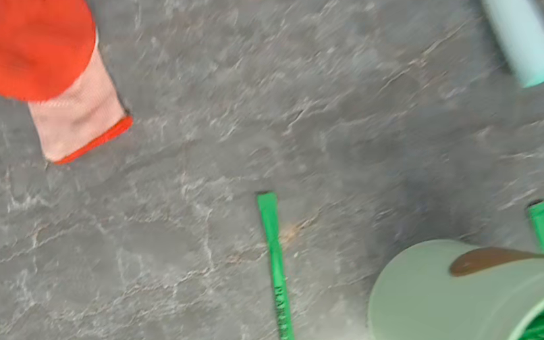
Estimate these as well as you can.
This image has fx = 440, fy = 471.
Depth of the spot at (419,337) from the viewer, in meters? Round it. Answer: about 0.26 m
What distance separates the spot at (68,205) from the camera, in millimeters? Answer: about 324 mm
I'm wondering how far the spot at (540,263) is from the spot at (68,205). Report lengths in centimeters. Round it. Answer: about 30 cm
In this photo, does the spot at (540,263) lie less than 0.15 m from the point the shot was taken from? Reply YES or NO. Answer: NO
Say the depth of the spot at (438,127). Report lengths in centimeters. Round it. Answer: about 36 cm
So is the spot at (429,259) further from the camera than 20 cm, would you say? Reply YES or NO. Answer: YES
